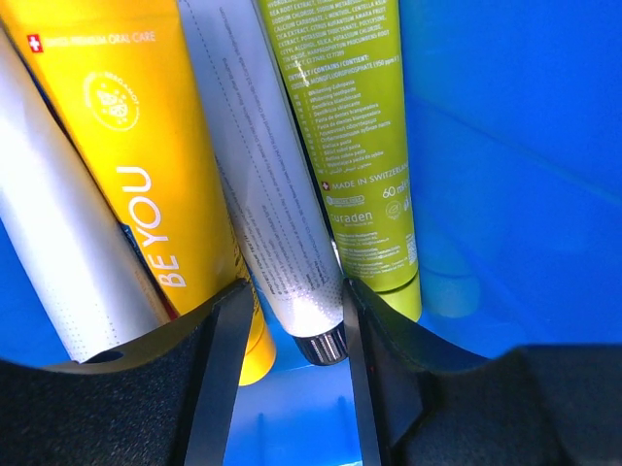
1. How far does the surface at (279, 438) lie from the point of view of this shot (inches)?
6.8 in
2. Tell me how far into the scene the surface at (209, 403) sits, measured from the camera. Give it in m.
0.093 m
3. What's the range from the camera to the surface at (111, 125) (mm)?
90 mm
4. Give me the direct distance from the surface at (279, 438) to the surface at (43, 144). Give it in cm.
14.9 cm
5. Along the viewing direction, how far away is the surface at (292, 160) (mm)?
124 mm
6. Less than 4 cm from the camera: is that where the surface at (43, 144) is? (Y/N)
N
